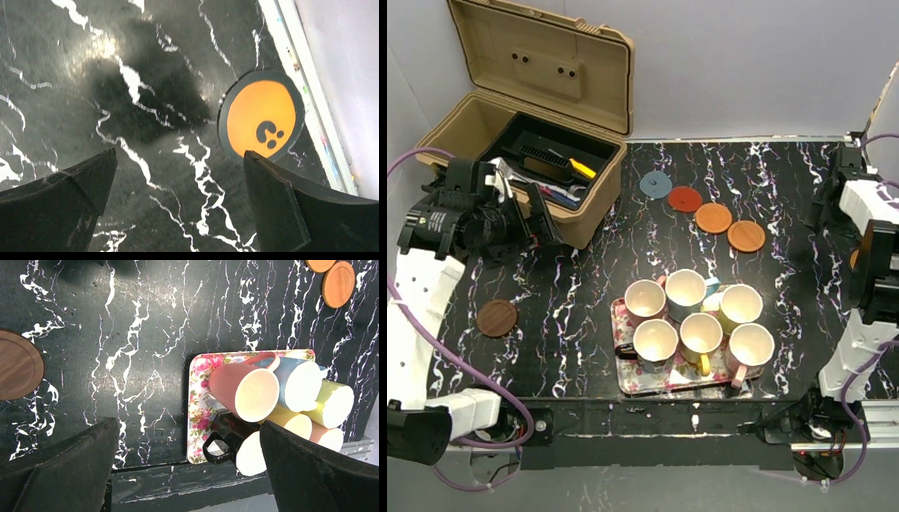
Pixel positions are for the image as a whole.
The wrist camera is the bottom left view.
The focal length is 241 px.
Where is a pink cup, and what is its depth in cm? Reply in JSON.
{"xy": [245, 387], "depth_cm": 34.5}
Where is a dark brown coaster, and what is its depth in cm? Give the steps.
Location: (0, 363)
Opposite edges: (3, 330), (3, 399)
Size in pixels = 399 - 330 = 69 px
Actual size: about 8.9 cm
Distance from the camera = focal length * actual size / size in pixels = 241 * 8.9 / 69 = 31.1 cm
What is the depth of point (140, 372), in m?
0.38
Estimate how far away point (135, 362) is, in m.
0.37
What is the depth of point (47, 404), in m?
0.34
